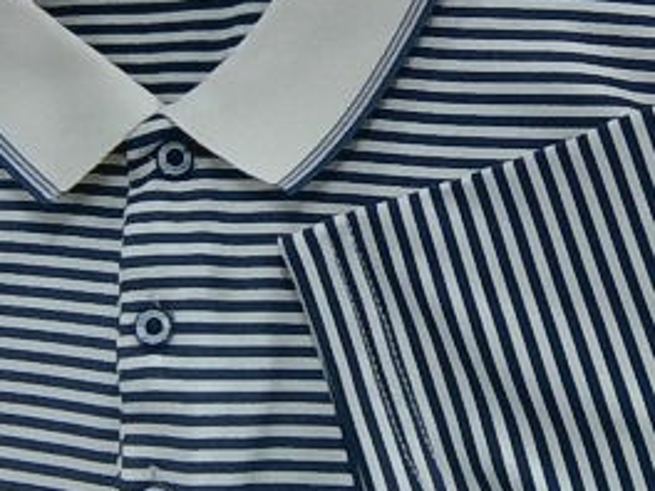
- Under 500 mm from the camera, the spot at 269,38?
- Yes.
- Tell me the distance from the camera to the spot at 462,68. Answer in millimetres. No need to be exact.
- 324 mm.
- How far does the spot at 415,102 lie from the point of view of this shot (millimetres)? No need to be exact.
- 327 mm.
